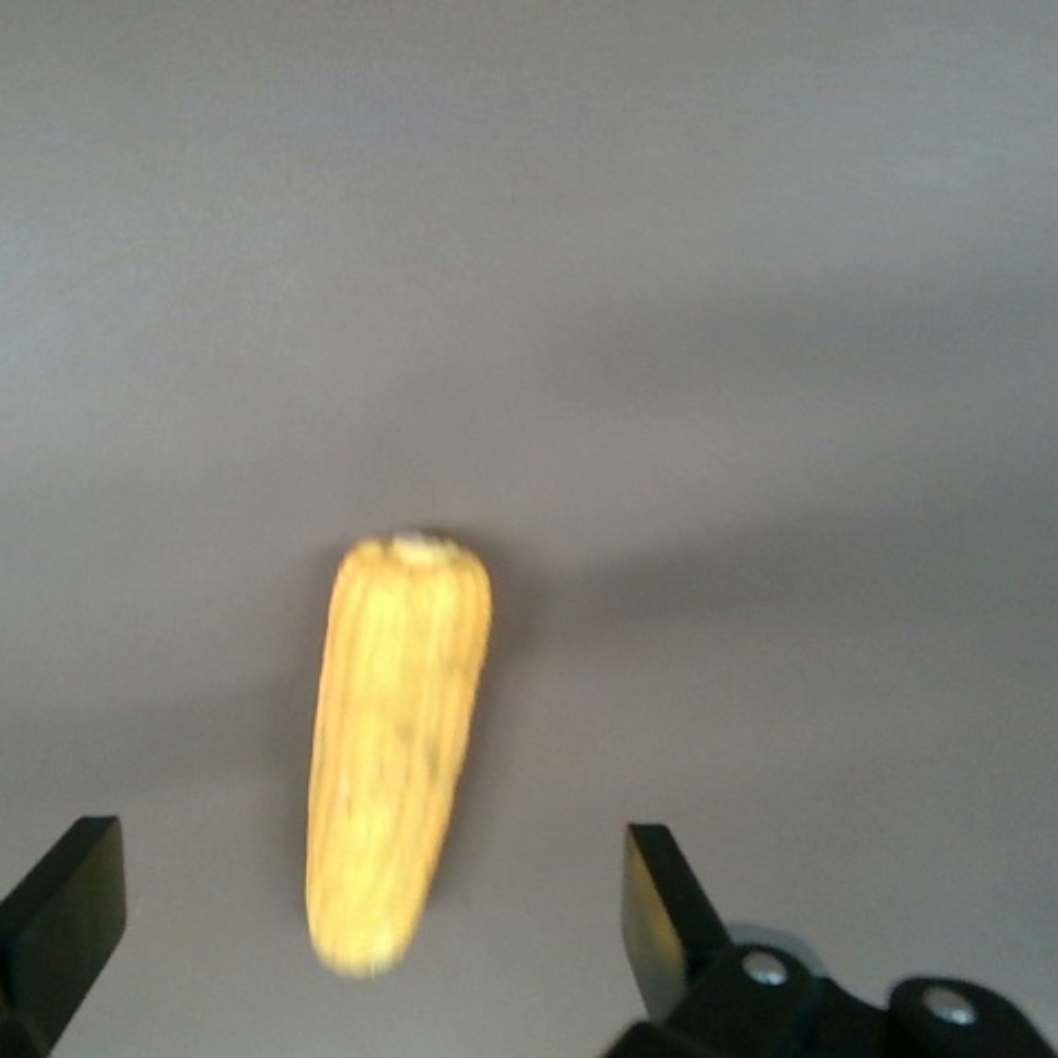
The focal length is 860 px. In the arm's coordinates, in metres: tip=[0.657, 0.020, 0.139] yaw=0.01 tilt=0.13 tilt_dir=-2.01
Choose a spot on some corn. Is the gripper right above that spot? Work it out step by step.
Corn: at (411, 607)
Going straight down, the gripper lands at: (417, 656)
Gap right in the picture: about -0.002 m
Gap up in the picture: about 0.015 m
Picture right, in the arm's axes = (cos(yaw), sin(yaw)) = (cos(0.01), sin(0.01)) = (1.000, 0.010)
Picture up, in the arm's axes = (-sin(yaw), cos(yaw)) = (-0.010, 1.000)
Move = gap right * picture right + gap up * picture up = -0.002 * (1.000, 0.010) + 0.015 * (-0.010, 1.000) = (-0.002, 0.015) m
New position = tip + move = (0.657, 0.020) + (-0.002, 0.015) = (0.655, 0.035) m
Distance to move = sqrt((-0.002)^2 + 0.015^2) = 0.015 m
Lined up (within 0.02 m)? 0.015 < 0.02, so yes
